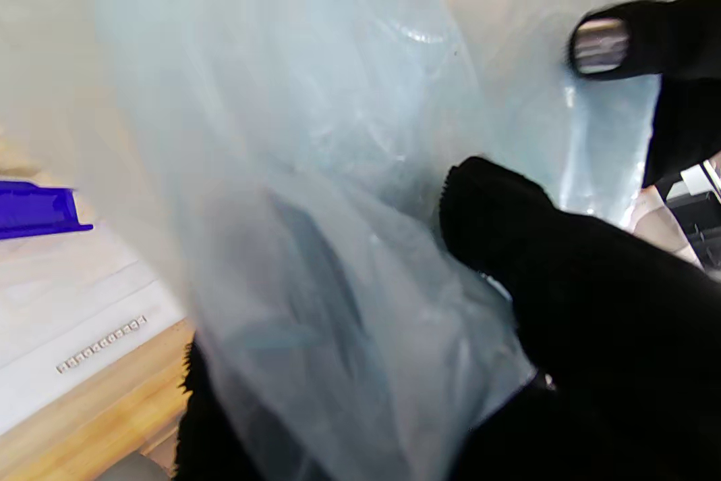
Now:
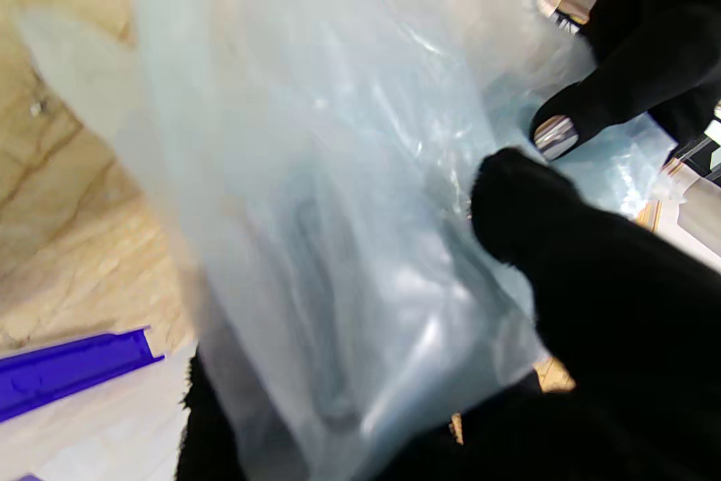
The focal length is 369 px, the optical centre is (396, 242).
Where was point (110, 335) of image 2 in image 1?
[31, 186]
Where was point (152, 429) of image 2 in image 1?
[63, 295]
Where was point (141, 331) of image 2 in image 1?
[69, 191]
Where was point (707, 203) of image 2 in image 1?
[659, 231]
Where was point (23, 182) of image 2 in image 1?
out of view
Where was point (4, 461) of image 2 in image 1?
out of view
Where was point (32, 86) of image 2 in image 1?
out of view
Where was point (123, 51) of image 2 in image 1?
out of view
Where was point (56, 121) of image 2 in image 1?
out of view
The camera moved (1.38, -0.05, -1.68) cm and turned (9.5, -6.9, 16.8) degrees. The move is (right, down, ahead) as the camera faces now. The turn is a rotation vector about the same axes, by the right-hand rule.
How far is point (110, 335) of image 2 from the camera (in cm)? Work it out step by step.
In image 1: (31, 186)
Lens distortion: small
With the camera's turn undone = (31, 186) rotated by (-9.5, 6.9, -16.8) degrees = (114, 341)
Disparity in y = 341 − 335 = 6 px, too small to triangulate
Depth ≈ 23.7 cm
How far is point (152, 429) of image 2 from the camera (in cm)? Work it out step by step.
In image 1: (63, 295)
Lens distortion: small
With the camera's turn undone = (63, 295) rotated by (-9.5, 6.9, -16.8) degrees = (156, 437)
Disparity in y = 437 − 429 = 8 px, too small to triangulate
Depth ≈ 38.3 cm
